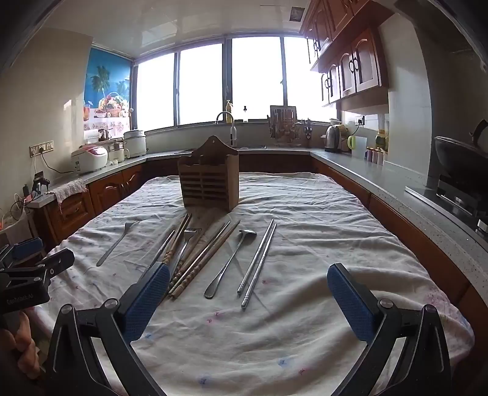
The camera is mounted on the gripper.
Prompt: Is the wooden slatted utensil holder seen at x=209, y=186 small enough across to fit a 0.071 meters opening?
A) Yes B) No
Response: B

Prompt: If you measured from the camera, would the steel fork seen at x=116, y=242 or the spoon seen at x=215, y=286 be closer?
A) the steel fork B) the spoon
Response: B

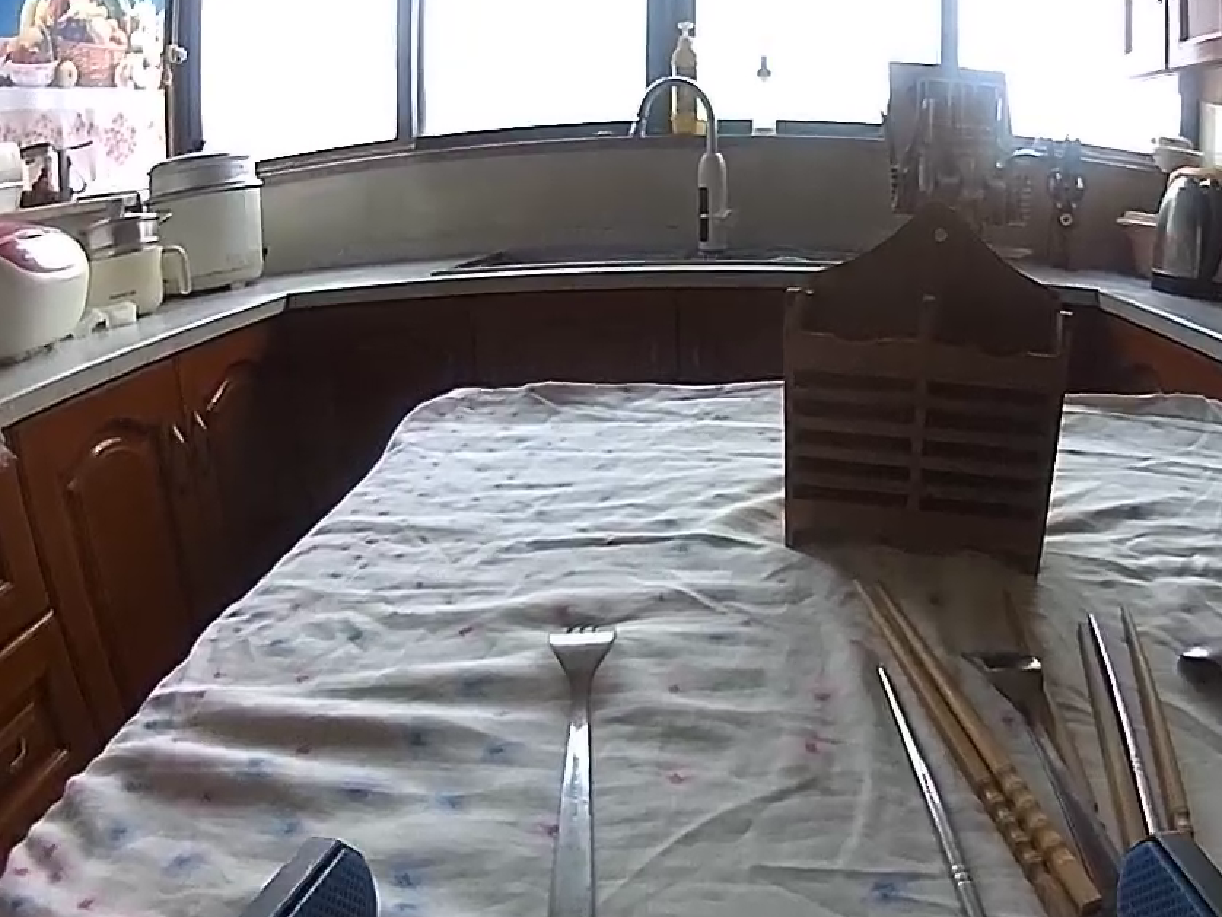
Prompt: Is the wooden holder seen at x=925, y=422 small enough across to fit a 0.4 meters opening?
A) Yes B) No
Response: A

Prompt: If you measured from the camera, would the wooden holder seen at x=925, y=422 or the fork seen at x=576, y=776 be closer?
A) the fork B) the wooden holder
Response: A

